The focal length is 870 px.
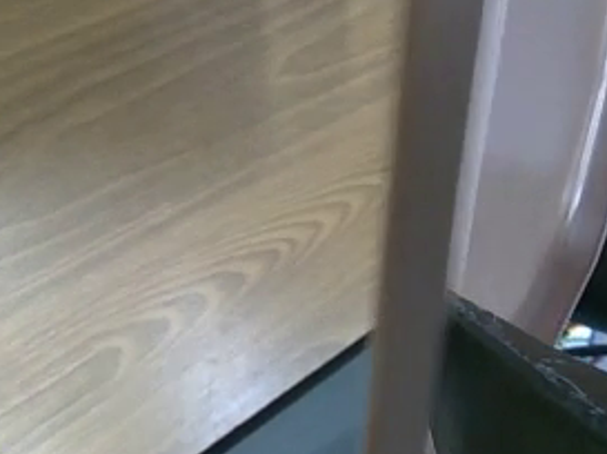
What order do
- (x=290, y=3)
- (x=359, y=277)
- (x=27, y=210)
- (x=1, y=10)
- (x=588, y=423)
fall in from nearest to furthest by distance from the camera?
(x=588, y=423) → (x=1, y=10) → (x=27, y=210) → (x=290, y=3) → (x=359, y=277)

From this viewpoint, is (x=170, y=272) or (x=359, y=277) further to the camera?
(x=359, y=277)

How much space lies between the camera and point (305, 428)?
1.340 feet

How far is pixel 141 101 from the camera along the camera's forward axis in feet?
0.96

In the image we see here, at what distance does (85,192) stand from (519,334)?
0.19 m

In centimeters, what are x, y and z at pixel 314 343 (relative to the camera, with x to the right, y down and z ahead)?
(0.3, 5.2, 40.0)

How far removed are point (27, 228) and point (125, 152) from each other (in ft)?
0.14

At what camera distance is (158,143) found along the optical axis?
30.2cm

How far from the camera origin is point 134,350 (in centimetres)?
31.9

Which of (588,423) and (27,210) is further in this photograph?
(27,210)

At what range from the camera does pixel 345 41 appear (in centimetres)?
36.3

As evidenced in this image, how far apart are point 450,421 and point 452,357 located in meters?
0.01

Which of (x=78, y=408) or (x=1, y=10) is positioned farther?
(x=78, y=408)

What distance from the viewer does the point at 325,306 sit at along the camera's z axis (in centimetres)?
40.0

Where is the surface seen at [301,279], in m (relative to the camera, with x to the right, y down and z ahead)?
(-0.003, 0.022, 0.381)

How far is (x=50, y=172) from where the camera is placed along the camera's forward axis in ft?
0.89

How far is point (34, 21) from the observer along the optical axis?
9.99 inches

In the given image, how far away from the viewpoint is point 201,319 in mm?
341

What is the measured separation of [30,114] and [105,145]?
0.104 ft

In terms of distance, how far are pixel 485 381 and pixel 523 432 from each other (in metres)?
0.01

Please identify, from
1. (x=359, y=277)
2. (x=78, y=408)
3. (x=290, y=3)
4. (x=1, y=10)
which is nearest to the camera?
(x=1, y=10)

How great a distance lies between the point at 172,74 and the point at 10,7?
6.7cm

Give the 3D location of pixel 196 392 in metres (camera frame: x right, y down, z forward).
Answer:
(-0.044, 0.066, 0.350)
